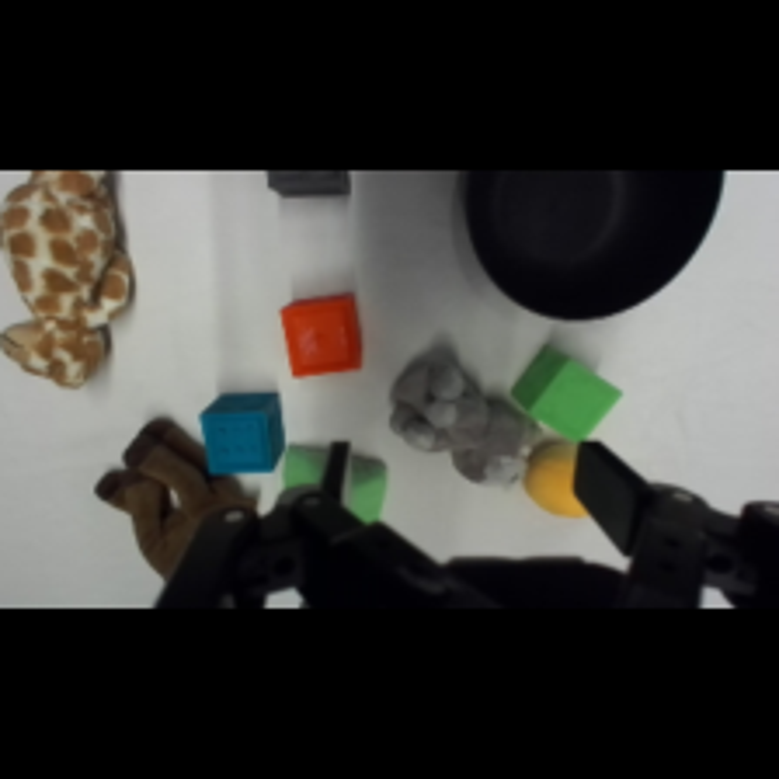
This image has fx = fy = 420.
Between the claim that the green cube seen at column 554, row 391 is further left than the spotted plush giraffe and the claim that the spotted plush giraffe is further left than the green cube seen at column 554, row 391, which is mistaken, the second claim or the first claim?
the first claim
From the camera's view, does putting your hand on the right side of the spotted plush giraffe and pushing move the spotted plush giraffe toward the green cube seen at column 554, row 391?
no
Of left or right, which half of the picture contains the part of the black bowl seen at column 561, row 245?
right
